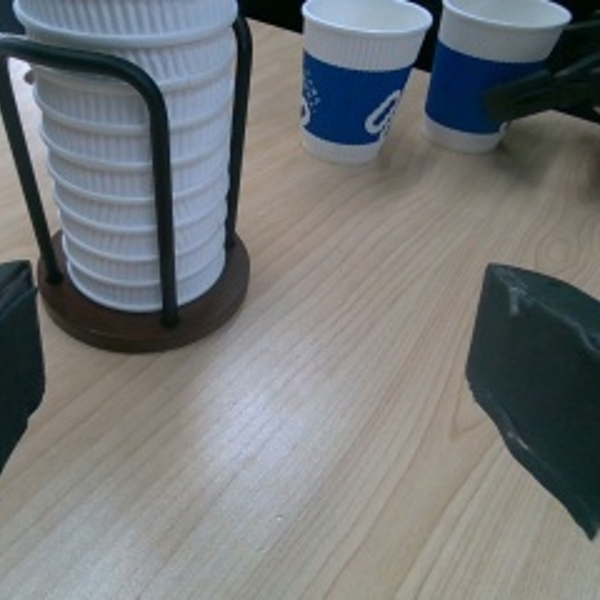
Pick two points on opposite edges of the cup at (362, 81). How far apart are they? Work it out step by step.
Real span ≈ 6.3 cm
Opposite edges: (304, 80), (404, 83)
Apparent span = √((404 - 304)² + (83 - 80)²) = 100 px
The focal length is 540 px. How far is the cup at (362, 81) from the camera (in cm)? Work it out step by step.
Distance from the camera = focal length × real span / apparent span = 540 × 6.3 / 100 = 34.0 cm
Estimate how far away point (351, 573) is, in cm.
18.3
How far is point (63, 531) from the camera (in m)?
0.189
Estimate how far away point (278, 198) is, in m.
0.345
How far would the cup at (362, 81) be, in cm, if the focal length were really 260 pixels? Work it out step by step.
Distance from the camera = focal length × real span / apparent span = 260 × 6.3 / 100 = 16.4 cm
